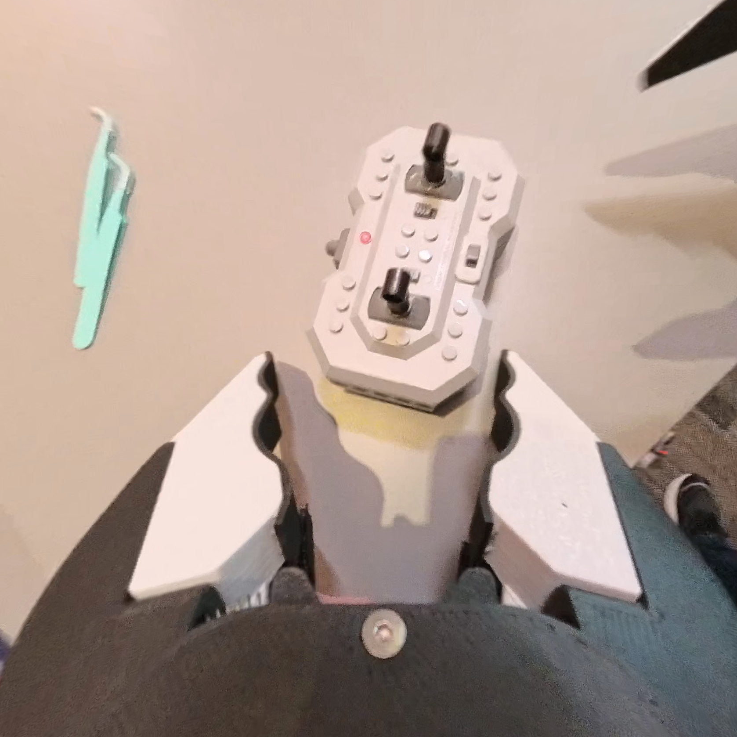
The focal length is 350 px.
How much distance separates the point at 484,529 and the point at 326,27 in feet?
0.828

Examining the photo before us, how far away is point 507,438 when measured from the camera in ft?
0.309

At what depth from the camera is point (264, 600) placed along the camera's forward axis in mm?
70

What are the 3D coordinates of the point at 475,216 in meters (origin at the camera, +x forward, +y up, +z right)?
(0.128, 0.053, 0.039)

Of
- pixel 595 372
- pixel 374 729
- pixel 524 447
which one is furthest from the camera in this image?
pixel 595 372

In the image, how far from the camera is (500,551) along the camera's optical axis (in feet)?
0.214

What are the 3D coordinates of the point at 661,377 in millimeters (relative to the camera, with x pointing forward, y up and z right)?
(138, -4, 120)

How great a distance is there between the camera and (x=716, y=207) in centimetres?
15.0

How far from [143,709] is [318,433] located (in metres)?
0.110

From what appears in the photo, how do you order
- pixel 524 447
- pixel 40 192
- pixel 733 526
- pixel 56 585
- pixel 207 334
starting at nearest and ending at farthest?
1. pixel 56 585
2. pixel 524 447
3. pixel 207 334
4. pixel 40 192
5. pixel 733 526

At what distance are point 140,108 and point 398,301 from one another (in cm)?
19.9

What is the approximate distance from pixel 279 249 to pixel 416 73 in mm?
114

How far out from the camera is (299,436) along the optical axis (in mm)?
152

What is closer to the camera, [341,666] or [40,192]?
[341,666]

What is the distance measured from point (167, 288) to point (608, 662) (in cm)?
19.9

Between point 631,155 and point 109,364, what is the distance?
258mm

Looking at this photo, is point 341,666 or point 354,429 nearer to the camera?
point 341,666

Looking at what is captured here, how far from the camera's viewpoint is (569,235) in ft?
0.513

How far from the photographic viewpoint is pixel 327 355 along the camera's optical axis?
4.85 inches

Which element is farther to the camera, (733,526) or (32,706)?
(733,526)

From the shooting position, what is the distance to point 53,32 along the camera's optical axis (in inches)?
8.79

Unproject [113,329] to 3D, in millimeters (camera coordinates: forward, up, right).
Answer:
(175, 17, -119)

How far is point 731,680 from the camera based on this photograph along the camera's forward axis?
0.043 meters
